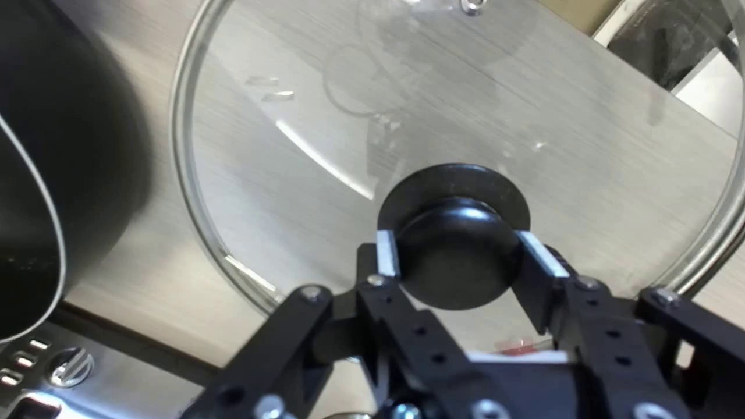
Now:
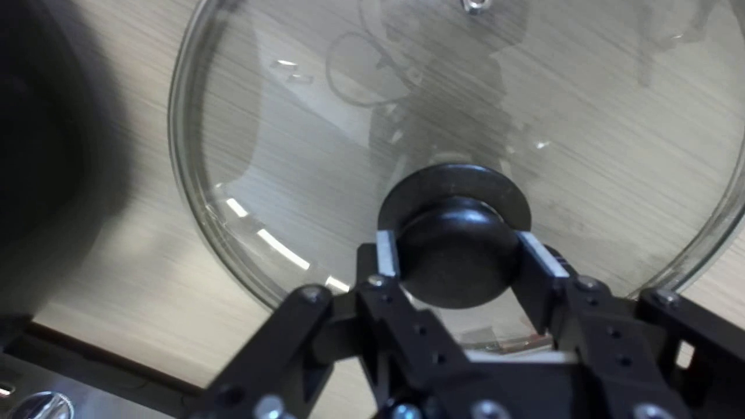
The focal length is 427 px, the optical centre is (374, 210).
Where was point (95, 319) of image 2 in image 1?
[111, 295]
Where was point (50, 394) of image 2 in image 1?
[76, 350]
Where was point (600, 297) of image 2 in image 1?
on the gripper
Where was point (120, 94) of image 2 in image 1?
[151, 128]
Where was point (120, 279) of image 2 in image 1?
[135, 261]
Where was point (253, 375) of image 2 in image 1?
on the gripper
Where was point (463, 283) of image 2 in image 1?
moved
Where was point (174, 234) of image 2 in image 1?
[180, 226]
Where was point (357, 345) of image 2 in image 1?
on the gripper
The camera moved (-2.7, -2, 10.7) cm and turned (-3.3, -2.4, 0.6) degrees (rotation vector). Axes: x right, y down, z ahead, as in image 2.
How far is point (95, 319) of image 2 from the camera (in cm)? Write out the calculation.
Match in image 1: (111, 295)
Lens distortion: small
With the camera's turn undone = (111, 295) rotated by (3.3, 2.4, -0.6) degrees = (138, 271)
Disparity in y = 271 - 319 = -48 px
Pixels from centre = 271 - 210 = 61 px
Depth = (focal length × move down - pixels from centre × move ahead) / disparity = (427 × (-2) - 61 × 10.7) / (-48) = (-854 - 652.7) / (-48) = -1506.7 / (-48) = 31.4 cm
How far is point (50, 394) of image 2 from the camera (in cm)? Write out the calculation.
Match in image 1: (76, 350)
Lens distortion: small
With the camera's turn undone = (76, 350) rotated by (3.3, 2.4, -0.6) degrees = (108, 323)
Disparity in y = 323 - 394 = -71 px
Pixels from centre = 323 - 210 = 113 px
Depth = (focal length × move down - pixels from centre × move ahead) / disparity = (427 × (-2) - 113 × 10.7) / (-71) = (-854 - 1209.1) / (-71) = -2063.1 / (-71) = 29.1 cm
